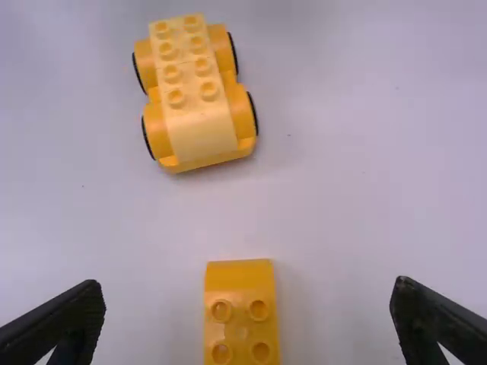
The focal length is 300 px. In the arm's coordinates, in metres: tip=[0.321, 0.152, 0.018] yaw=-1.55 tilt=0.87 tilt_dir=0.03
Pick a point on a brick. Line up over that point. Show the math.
Brick: pixel (241, 315)
Where the gripper would land: (247, 300)
Offset right in the picture ≈ -0.003 m
Offset up in the picture ≈ -0.006 m
Picture right, in the arm's axes = (cos(yaw), sin(yaw)) = (cos(-1.55), sin(-1.55)) = (0.021, -1.000)
Picture up, in the arm's axes = (-sin(yaw), cos(yaw)) = (1.000, 0.021)
Move = offset right × picture right + offset up × picture up = -0.003 × (0.021, -1.000) + (-0.006) × (1.000, 0.021) = (-0.006, 0.003) m
Target = tip + move = (0.321, 0.152) + (-0.006, 0.003) = (0.315, 0.155) m
Length of the move = √((-0.006)² + 0.003²) = 0.007 m
Lined up to begin with (within 0.02 m)? 0.007 < 0.02, so yes
